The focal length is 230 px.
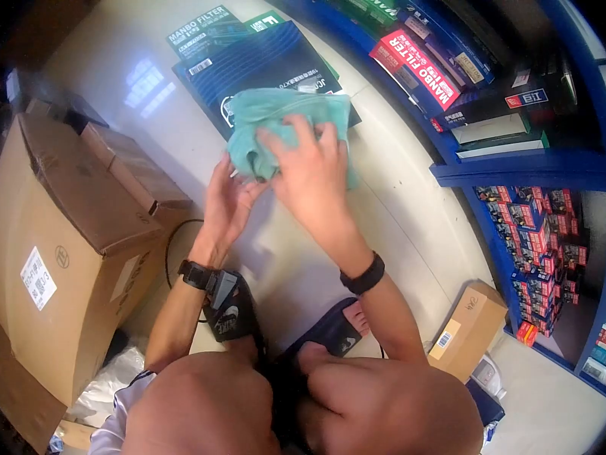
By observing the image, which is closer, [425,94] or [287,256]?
[425,94]

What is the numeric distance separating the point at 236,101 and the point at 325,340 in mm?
535

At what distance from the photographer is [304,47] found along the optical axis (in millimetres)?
309

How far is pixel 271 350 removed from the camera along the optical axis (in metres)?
0.526

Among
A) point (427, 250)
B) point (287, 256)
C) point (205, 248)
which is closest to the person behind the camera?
point (205, 248)

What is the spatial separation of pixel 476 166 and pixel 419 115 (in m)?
0.179

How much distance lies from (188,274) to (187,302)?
0.044 metres

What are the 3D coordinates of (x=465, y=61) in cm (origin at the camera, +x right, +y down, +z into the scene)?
(28.6, -29.9, 25.5)

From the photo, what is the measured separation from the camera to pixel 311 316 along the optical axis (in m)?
0.542

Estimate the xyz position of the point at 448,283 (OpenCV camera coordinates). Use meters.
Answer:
(0.448, 0.167, 0.601)

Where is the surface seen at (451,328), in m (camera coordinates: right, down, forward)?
(0.462, 0.309, 0.566)

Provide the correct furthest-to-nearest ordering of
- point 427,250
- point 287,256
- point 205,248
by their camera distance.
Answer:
point 427,250 > point 287,256 > point 205,248

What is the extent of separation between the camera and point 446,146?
1.465 feet

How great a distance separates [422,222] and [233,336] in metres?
0.545

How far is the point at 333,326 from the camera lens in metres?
0.530

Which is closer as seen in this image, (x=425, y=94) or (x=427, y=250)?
(x=425, y=94)

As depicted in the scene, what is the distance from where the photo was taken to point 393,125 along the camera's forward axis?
52.5cm

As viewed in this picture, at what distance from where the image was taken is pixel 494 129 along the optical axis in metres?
0.350

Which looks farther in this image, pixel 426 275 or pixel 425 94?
pixel 426 275

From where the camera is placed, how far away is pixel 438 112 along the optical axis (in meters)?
0.368

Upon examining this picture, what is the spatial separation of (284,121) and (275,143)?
47mm

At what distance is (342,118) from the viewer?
0.339m

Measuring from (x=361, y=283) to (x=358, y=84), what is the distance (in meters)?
0.485
